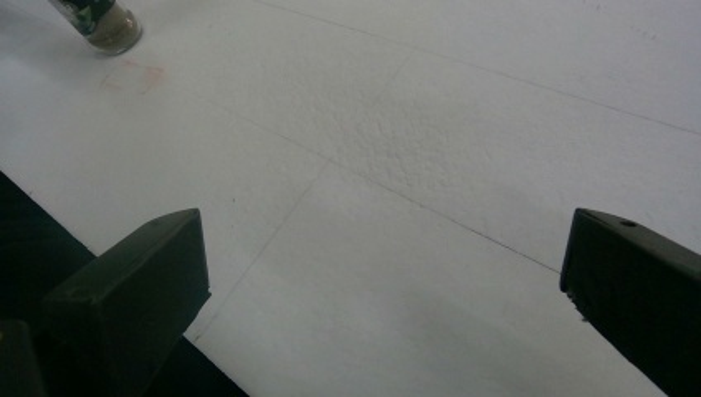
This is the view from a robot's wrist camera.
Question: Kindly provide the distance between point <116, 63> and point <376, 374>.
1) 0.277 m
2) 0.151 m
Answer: 1

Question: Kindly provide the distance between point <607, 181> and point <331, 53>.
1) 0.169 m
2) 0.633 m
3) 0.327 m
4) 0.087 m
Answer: 1

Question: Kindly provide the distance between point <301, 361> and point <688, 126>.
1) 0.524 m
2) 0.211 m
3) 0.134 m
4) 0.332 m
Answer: 2

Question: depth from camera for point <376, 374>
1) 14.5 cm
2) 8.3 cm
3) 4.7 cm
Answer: 1

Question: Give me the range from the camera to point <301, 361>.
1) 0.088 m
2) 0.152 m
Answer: 2

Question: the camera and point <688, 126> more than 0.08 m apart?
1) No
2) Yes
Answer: 2

